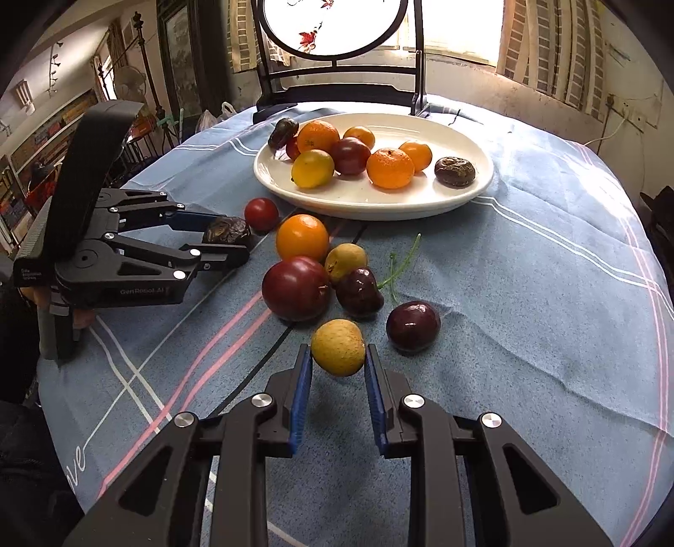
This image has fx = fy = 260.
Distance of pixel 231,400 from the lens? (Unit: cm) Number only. 12.7
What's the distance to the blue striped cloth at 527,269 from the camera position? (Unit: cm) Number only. 16.5
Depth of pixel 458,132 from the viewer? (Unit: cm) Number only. 26.2
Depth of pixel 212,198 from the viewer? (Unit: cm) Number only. 25.8
